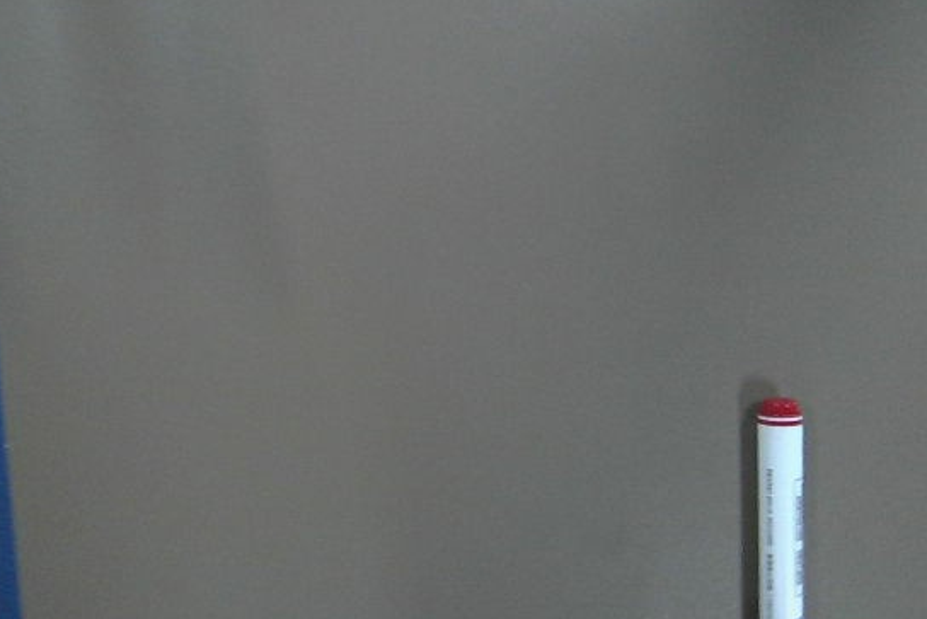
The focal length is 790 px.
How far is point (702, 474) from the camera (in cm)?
30.3
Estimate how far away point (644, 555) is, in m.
0.304
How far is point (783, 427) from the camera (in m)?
0.298
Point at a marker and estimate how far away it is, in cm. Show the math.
Pixel: (779, 413)
Edge pixels: (760, 557), (803, 556)
Size in pixels = sqrt((803 - 760)^2 + (557 - 556)^2) = 43 px
True size ≈ 1.6 cm
Depth = focal length * true size / size in pixels = 790 * 1.6 / 43 = 29.4 cm
